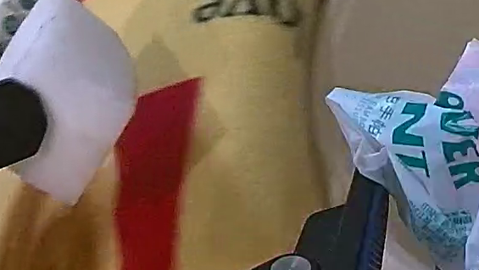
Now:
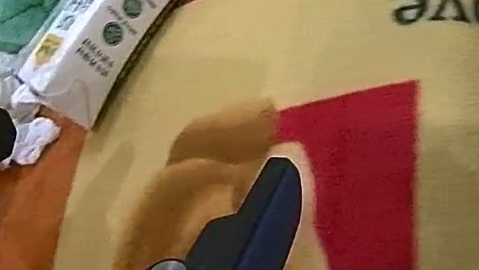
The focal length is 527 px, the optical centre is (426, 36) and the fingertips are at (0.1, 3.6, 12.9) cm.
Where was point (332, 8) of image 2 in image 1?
[154, 11]
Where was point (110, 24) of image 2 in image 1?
out of view
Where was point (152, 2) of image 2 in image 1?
[27, 19]
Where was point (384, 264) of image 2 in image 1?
[156, 257]
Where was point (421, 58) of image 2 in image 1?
[208, 54]
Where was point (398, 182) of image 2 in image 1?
[174, 179]
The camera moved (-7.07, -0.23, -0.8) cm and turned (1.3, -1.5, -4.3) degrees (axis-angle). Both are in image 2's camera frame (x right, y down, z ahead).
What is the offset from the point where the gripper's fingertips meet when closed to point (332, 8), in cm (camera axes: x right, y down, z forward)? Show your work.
In image 1: (154, 11)
Lens distortion: too large to triangulate
Depth by eye ≈ 21.3 cm
Right of the camera = (x - centre x) × depth / focal length = (332 - 426) × 21.3 / 527 = -3.8 cm
Down from the camera = (y - centre y) × depth / focal length = (8 - 36) × 21.3 / 527 = -1.1 cm
From the fingertips = (right, down, depth) - fingertips = (-3.8, -1.1, 21.3) - (0.1, 3.6, 12.9) = (-3.9, -4.7, 8.4) cm
Would the fingertips close on that exact spot? no
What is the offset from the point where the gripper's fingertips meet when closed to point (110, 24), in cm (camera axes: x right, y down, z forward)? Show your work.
In image 1: out of view, so can't triangulate
Depth by eye ≈ 22.0 cm
Right of the camera ≈ -15.2 cm
Down from the camera ≈ -0.6 cm
From the fingertips = (right, down, depth) - fingertips = (-15.2, -0.6, 22.0) - (0.1, 3.6, 12.9) = (-15.3, -4.2, 9.1) cm
Would the fingertips close on that exact spot? no
